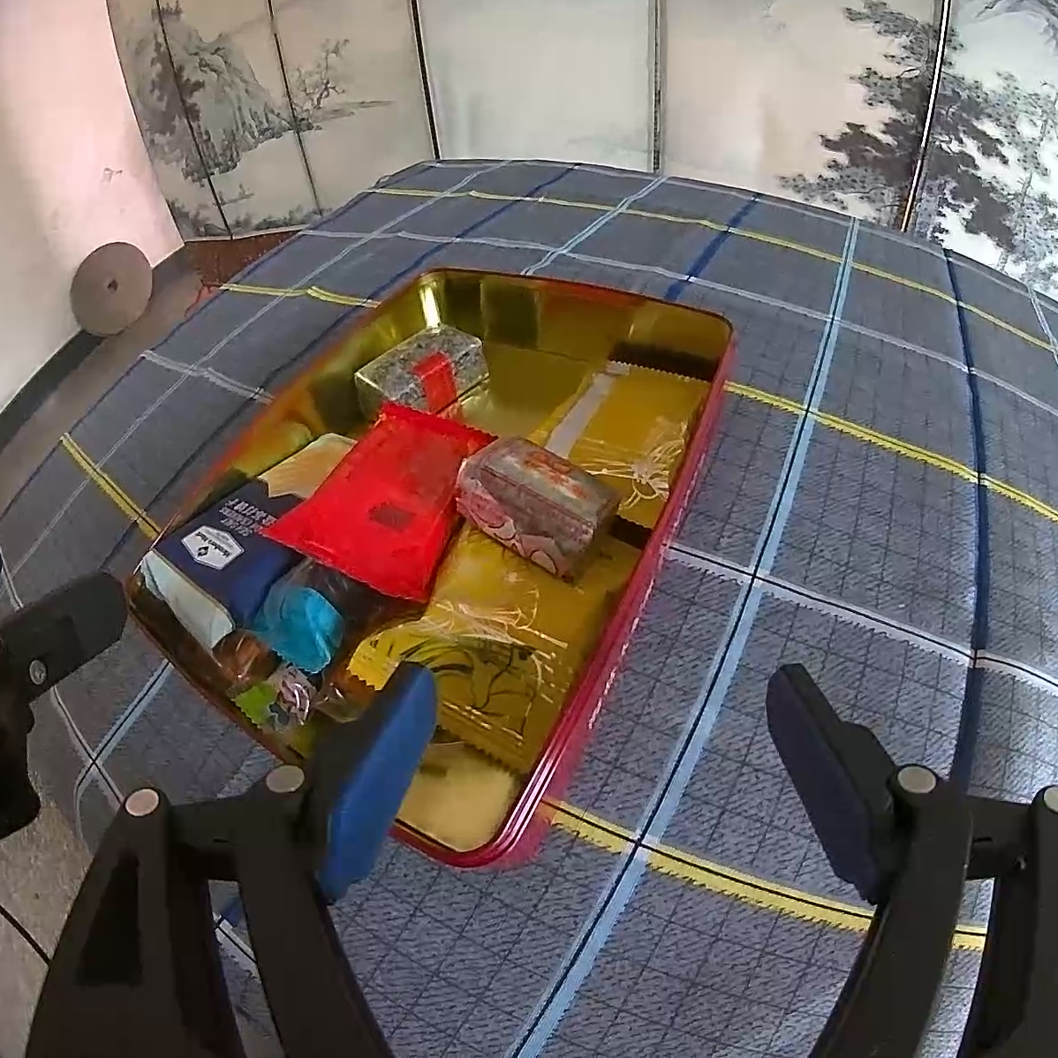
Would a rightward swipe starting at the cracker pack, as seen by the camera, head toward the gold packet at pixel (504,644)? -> Yes.
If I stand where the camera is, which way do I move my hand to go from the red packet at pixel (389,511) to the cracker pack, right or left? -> Left.
